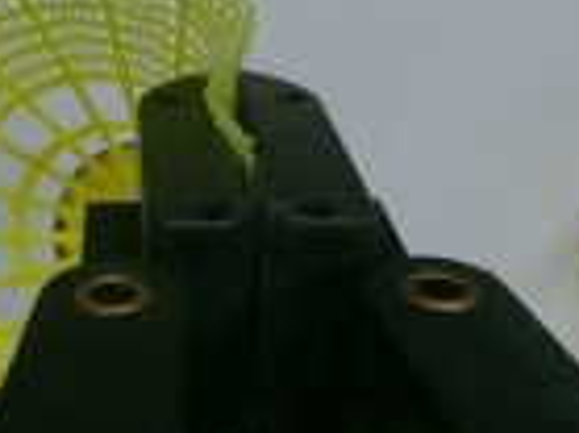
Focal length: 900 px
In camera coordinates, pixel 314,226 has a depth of 8.6 cm.
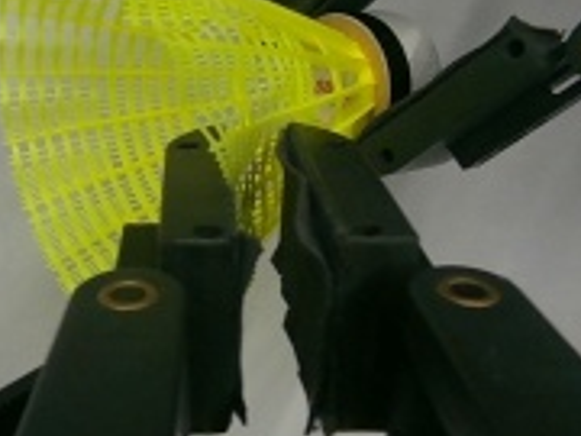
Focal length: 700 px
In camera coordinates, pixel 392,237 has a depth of 7.5 cm.
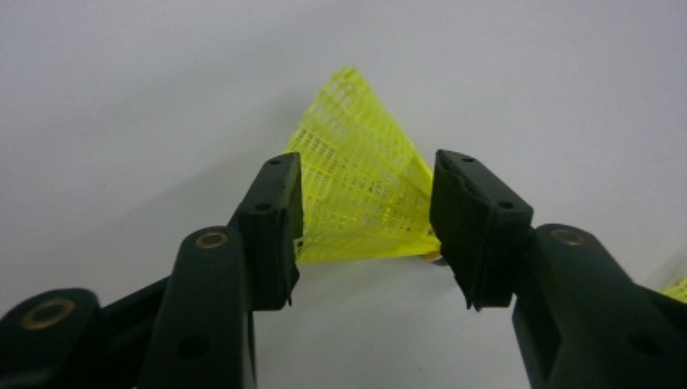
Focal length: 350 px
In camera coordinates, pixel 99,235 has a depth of 12.2 cm.
